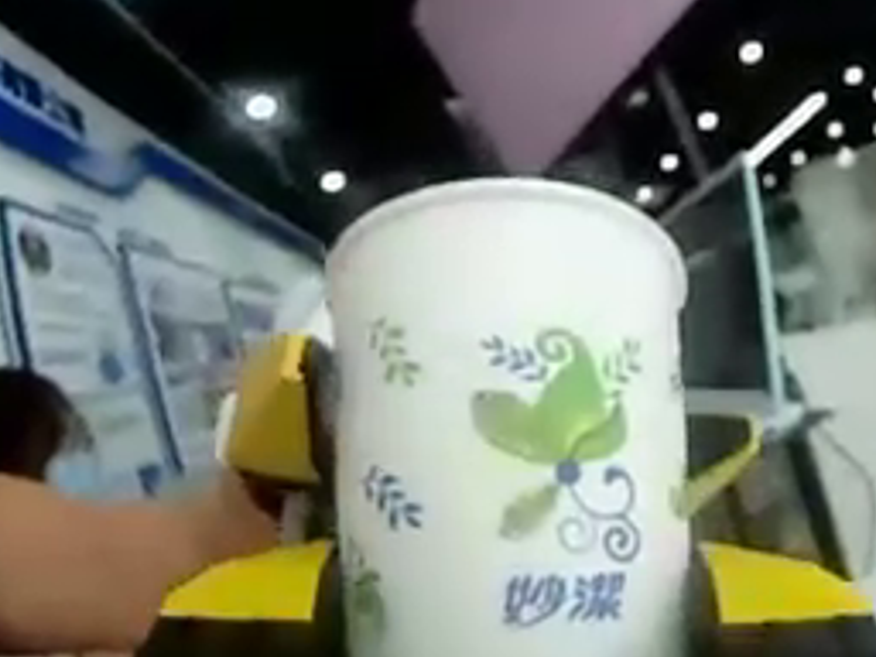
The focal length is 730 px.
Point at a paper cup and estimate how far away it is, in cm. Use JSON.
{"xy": [511, 453], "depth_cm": 9.6}
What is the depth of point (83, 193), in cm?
236.1
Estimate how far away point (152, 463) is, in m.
2.203
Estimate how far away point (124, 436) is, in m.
2.091
